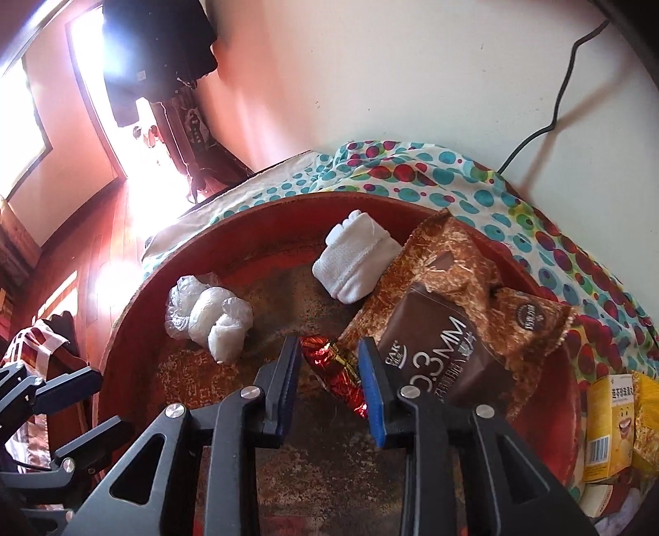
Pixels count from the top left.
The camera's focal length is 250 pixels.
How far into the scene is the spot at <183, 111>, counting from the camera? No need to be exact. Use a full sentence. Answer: The camera sees the spot at <183, 111> at a depth of 1534 millimeters.
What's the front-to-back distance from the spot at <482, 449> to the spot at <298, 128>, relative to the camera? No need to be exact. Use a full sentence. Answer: Behind the spot at <482, 449>, at a greater camera distance, sits the spot at <298, 128>, by 602 millimeters.
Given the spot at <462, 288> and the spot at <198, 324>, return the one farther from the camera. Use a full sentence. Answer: Depth comparison of the spot at <462, 288> and the spot at <198, 324>: the farther is the spot at <198, 324>.
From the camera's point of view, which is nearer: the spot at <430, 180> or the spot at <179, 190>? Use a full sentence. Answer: When the spot at <430, 180> and the spot at <179, 190> are compared by distance to the camera, the closer is the spot at <430, 180>.
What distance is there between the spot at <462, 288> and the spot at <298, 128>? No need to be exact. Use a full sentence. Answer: The vector from the spot at <462, 288> to the spot at <298, 128> has a length of 691 millimeters.
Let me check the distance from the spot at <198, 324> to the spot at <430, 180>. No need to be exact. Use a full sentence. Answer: distance from the spot at <198, 324> to the spot at <430, 180> is roughly 276 millimeters
